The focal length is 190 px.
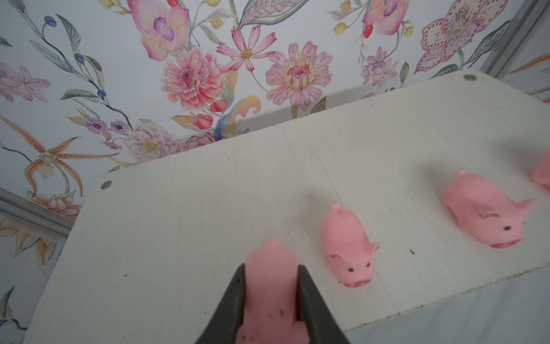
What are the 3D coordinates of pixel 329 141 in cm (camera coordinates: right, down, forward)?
(6.3, -2.6, 21.4)

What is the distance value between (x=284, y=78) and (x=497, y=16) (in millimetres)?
465

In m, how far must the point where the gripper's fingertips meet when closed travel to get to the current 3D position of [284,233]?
0.068

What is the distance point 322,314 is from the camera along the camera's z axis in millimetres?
64

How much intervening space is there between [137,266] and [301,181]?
159 mm

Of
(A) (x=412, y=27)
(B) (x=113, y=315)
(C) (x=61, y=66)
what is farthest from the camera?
(A) (x=412, y=27)

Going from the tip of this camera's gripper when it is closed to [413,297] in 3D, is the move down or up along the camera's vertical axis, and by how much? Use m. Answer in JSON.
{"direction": "down", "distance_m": 0.027}

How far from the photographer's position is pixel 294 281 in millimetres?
84

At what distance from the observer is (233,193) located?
19.3cm

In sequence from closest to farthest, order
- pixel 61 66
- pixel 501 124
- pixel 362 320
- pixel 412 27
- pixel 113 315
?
pixel 362 320 → pixel 113 315 → pixel 501 124 → pixel 61 66 → pixel 412 27

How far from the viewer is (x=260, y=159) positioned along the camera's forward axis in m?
0.215

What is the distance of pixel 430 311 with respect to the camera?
4.69 inches

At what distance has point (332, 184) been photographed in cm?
18.2

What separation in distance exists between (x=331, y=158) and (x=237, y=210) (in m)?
0.107

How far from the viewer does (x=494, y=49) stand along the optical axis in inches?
17.99

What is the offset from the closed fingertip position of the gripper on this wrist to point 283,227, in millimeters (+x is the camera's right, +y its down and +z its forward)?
(10, -3, 70)

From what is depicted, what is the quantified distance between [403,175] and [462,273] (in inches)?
2.99

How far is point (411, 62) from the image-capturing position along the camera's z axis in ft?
1.484

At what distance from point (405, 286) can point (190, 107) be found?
1.429 feet

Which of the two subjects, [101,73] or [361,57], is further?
[361,57]

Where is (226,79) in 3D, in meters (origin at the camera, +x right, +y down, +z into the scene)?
(-0.093, -0.165, 0.392)

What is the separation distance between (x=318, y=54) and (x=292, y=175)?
311 millimetres

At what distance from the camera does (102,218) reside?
0.657ft

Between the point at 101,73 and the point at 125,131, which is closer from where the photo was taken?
the point at 101,73

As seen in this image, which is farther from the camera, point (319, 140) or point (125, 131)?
point (125, 131)

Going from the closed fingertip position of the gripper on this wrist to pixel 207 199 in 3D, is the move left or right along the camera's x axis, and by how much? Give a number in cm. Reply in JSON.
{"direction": "left", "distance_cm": 6.4}

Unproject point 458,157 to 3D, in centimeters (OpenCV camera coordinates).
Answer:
(17.1, -0.8, 17.7)
